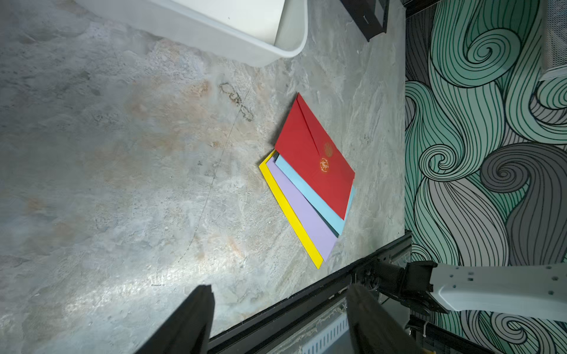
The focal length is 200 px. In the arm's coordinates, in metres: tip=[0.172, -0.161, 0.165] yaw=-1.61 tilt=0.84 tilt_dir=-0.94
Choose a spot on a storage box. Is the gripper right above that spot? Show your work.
Storage box: pixel (214, 34)
Going straight down, the gripper lands at: (183, 231)
Offset right in the image ≈ 0.013 m
Offset up in the image ≈ 0.182 m
Image right, in the arm's axes = (cos(yaw), sin(yaw)) = (cos(-1.61), sin(-1.61)) = (-0.039, -0.999)
Image up, in the arm's axes = (-sin(yaw), cos(yaw)) = (0.999, -0.039)
Move = offset right × image right + offset up × image up = 0.013 × (-0.039, -0.999) + 0.182 × (0.999, -0.039) = (0.181, -0.020) m
Goal = tip + move = (0.172, -0.161) + (0.181, -0.020) = (0.353, -0.181) m
Distance to move = √(0.181² + (-0.020)²) = 0.182 m
Lined up (within 0.02 m)? 0.182 ≥ 0.02, so no
